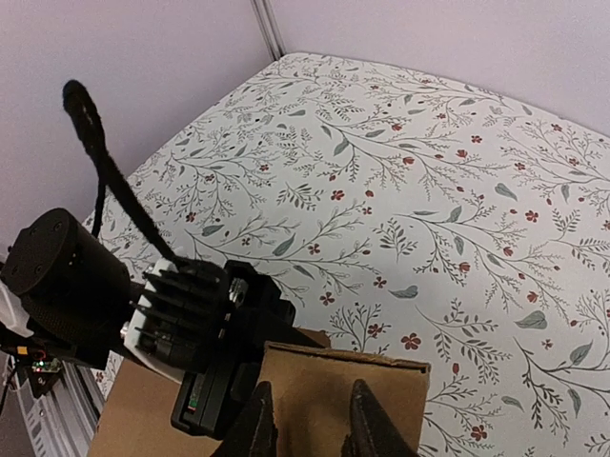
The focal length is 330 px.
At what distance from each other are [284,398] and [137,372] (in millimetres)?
281

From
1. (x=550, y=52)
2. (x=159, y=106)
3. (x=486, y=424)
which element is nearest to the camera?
(x=486, y=424)

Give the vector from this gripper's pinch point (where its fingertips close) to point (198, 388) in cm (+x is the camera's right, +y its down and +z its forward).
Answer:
(-5.5, 2.9, 5.0)

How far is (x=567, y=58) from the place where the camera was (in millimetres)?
317

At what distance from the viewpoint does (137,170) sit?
1.851ft

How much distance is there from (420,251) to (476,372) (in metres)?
0.14

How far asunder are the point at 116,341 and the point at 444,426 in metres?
0.25

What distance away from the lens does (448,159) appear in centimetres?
38.7

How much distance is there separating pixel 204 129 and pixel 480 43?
51.4 cm

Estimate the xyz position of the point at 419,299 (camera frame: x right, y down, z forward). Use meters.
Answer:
(0.108, 0.069, 0.293)

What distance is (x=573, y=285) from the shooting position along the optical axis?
0.25 m

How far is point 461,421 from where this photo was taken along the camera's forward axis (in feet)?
0.71

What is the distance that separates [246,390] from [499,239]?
0.29 meters

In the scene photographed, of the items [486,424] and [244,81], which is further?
[244,81]

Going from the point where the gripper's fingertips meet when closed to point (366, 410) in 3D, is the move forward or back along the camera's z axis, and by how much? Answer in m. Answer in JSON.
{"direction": "back", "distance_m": 0.020}

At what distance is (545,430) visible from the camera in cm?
18.4

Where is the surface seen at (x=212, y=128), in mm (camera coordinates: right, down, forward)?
(-178, -186, 578)

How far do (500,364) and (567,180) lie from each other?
0.840 ft

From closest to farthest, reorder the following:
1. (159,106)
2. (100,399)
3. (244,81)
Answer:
1. (100,399)
2. (159,106)
3. (244,81)

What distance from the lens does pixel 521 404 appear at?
0.21 meters

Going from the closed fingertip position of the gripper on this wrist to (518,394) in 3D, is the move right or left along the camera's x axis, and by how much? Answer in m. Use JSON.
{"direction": "right", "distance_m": 0.181}

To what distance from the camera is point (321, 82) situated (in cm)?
58.0

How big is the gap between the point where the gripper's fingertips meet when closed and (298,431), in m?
0.02

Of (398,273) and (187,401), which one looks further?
(398,273)

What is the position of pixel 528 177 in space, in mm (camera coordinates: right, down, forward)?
(277, -61, 338)

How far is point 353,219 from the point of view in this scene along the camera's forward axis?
0.37 meters

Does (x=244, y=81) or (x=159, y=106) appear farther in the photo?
(x=244, y=81)
